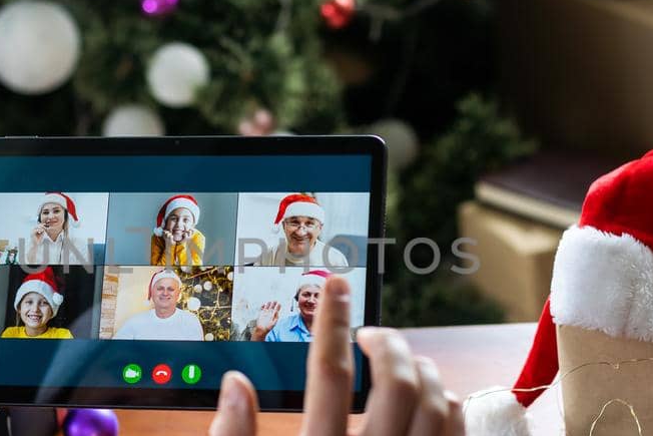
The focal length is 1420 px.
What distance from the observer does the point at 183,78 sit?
2.10m

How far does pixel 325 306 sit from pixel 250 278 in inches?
10.8

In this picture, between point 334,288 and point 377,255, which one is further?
point 377,255

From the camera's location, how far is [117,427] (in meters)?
1.16

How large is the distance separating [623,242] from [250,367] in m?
0.28

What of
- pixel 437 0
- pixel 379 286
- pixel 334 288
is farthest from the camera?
pixel 437 0

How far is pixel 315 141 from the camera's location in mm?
983

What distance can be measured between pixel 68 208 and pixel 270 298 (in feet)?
0.53

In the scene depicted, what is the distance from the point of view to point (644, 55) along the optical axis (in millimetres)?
2498

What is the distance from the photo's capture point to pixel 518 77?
2.88 m

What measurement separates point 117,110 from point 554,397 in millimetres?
1198

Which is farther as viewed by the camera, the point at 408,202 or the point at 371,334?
the point at 408,202

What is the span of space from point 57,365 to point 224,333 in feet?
0.40

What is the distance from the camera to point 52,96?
8.12ft

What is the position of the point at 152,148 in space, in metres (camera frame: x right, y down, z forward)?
(-0.12, -0.05, 1.00)

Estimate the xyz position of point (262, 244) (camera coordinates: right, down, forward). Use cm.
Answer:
(-4, 2, 98)

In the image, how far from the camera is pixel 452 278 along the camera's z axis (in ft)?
8.12

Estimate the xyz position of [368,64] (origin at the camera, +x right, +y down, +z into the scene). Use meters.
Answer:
(0.08, -0.29, 2.71)

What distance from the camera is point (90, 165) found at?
1009mm

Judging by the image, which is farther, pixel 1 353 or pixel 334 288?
pixel 1 353

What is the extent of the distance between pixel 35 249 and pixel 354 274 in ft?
0.76

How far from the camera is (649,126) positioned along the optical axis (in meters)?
2.54

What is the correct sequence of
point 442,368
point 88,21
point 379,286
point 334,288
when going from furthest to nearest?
point 88,21 > point 442,368 > point 379,286 > point 334,288
